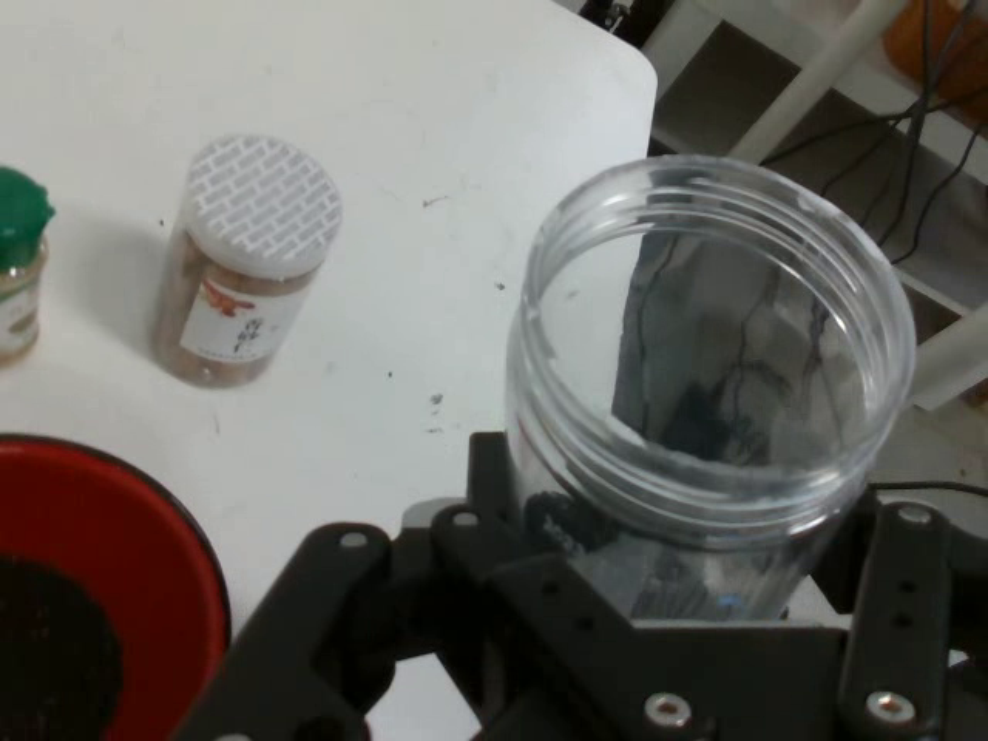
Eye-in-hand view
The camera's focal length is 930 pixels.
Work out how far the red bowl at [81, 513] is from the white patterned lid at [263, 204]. It's about 5.7 in.
